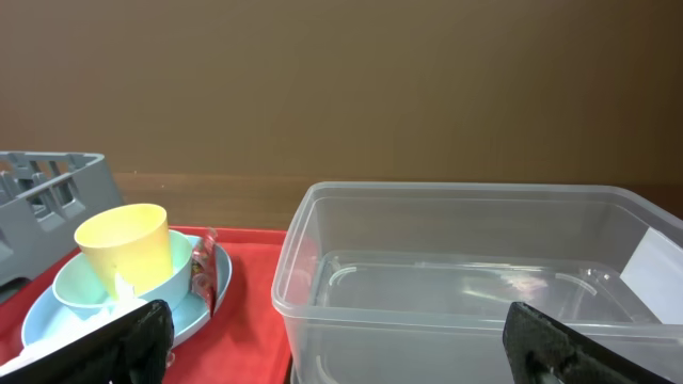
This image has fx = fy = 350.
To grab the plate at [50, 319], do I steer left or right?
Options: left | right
left
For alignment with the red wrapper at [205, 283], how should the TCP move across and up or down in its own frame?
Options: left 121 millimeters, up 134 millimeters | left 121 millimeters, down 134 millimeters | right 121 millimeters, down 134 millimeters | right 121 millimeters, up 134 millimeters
left 121 millimeters, down 134 millimeters
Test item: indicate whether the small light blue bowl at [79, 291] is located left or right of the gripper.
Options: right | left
left
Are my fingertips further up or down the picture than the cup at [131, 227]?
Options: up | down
down
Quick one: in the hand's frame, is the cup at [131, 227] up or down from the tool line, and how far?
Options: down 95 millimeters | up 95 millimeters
down 95 millimeters
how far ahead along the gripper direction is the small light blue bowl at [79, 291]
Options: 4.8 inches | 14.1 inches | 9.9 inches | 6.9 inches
6.9 inches
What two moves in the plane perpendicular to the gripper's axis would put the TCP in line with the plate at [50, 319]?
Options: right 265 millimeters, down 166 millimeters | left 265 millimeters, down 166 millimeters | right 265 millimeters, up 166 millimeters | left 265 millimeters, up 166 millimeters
left 265 millimeters, down 166 millimeters
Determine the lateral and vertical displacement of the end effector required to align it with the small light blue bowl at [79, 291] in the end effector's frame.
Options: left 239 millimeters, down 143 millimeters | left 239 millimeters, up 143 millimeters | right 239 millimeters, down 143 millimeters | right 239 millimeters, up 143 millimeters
left 239 millimeters, down 143 millimeters
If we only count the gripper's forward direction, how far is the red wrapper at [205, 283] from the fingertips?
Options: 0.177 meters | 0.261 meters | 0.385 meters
0.177 meters
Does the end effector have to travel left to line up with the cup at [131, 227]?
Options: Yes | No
Yes
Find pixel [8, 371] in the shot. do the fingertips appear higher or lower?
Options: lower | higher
higher
